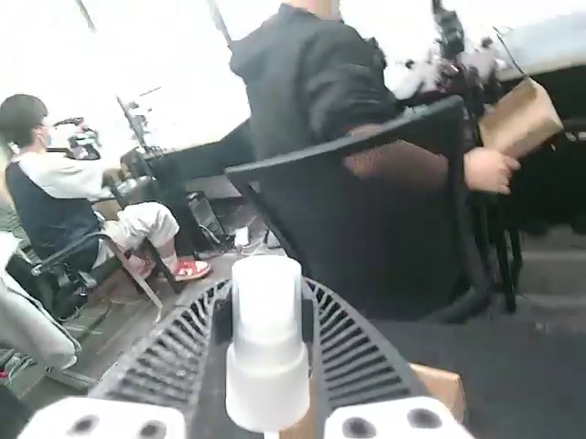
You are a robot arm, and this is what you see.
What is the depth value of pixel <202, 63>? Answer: Pixel <202, 63> lies at roughly 2.29 m from the camera.
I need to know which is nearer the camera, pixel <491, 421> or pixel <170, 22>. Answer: Weighing pixel <491, 421> against pixel <170, 22> for camera distance, the nearer is pixel <491, 421>.
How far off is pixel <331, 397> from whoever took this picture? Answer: Pixel <331, 397> appears at a camera distance of 0.08 m.
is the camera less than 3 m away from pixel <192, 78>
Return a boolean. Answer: True
